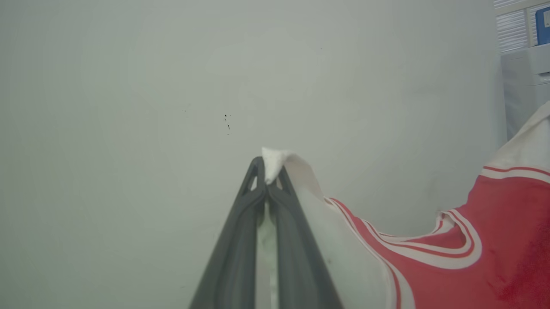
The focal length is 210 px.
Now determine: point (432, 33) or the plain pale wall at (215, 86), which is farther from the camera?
point (432, 33)
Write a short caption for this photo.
A gripper pinches the edge of a red and white cloth in front of a pale wall.
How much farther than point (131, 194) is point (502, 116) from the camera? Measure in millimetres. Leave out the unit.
214
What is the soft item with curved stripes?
A piece of cloth
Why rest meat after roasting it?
So it keeps its juices
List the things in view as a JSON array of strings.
["gripper jaws", "red and white striped cloth", "pale wall", "window blinds", "white object at the right edge", "blue item at the top right"]
